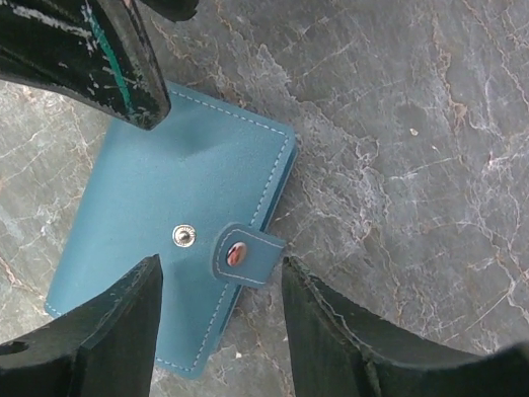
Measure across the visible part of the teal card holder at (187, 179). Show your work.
Real span ≈ 8.0 cm
Edges: (84, 194), (274, 265)
Span in pixels = sqrt((274 - 84)^2 + (265 - 194)^2) = 203 px
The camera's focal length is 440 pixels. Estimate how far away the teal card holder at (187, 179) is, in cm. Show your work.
Distance from the camera = focal length * real span / span in pixels = 440 * 8.0 / 203 = 17.3 cm
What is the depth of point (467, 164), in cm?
19.6
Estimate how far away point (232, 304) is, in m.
0.18
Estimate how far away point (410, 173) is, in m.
0.20
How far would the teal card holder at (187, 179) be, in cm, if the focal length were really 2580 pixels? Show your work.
Distance from the camera = focal length * real span / span in pixels = 2580 * 8.0 / 203 = 101.7 cm
